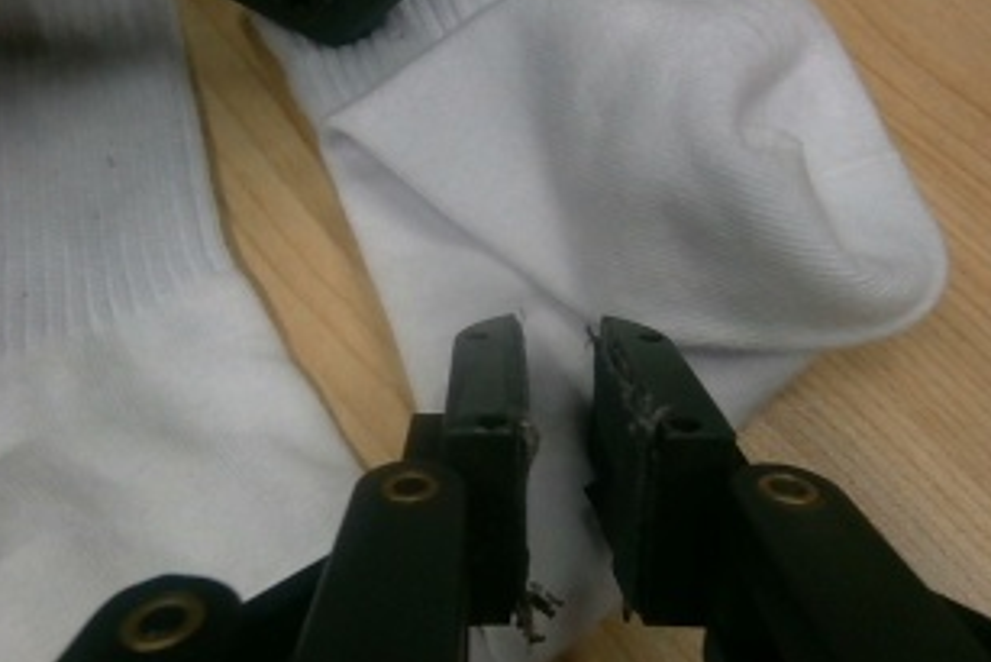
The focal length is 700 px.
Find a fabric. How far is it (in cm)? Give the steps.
Position in the image: (608, 143)
Edge pixels: (400, 347), (899, 159)
Apparent size = √((899 - 400)² + (347 - 159)²) = 533 px
Actual size ≈ 7.6 cm
Distance = focal length × actual size / apparent size = 700 × 7.6 / 533 = 10.0 cm
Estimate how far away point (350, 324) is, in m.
0.12
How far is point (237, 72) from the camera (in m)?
0.14
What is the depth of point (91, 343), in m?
0.12
